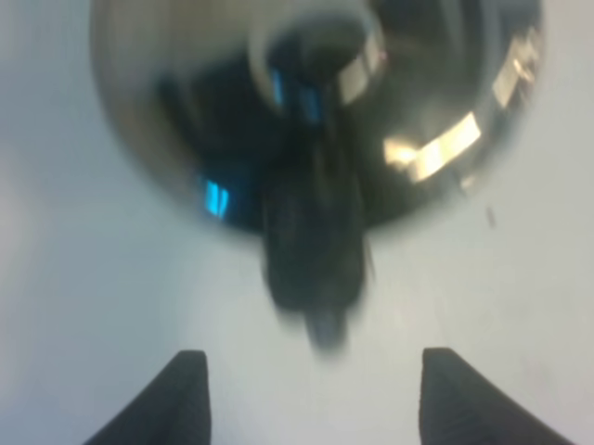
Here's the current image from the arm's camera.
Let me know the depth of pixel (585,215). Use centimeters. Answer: 21.2 cm, roughly.
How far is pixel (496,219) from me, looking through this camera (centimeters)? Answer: Somewhere near 21.4 cm.
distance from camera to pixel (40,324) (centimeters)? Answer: About 23.9 cm.
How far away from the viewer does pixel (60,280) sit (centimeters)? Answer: That's 23.4 cm.
